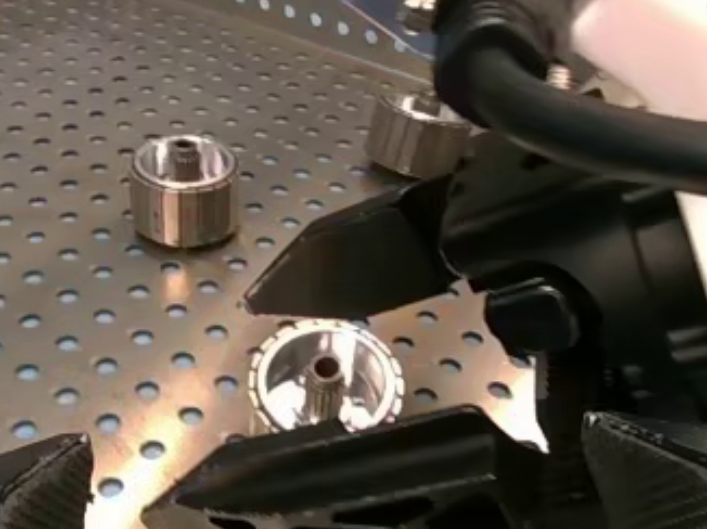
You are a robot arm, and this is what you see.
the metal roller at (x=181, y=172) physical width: 3.3 centimeters
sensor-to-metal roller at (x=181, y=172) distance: 27.3 centimeters
